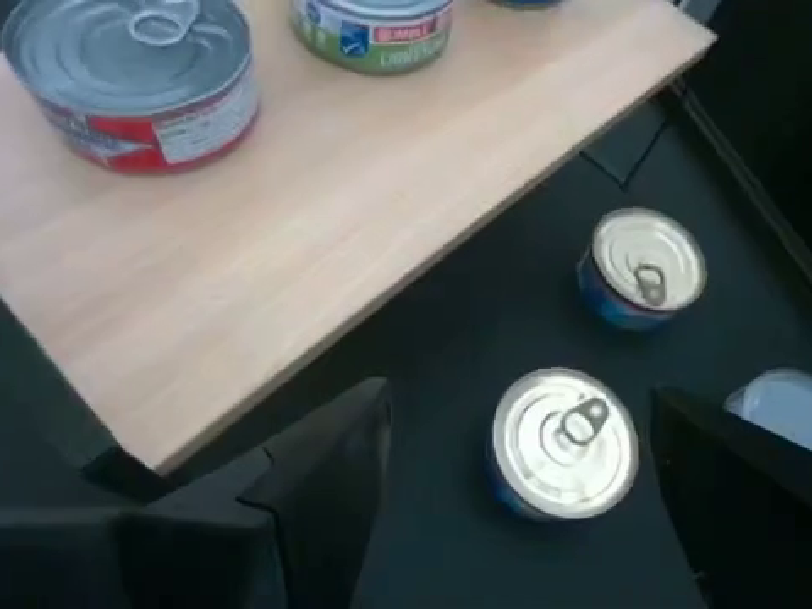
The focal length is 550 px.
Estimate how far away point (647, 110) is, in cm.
53.5
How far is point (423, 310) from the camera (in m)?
0.38
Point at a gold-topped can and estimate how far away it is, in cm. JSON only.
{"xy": [567, 442], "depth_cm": 31.2}
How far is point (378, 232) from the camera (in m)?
0.23
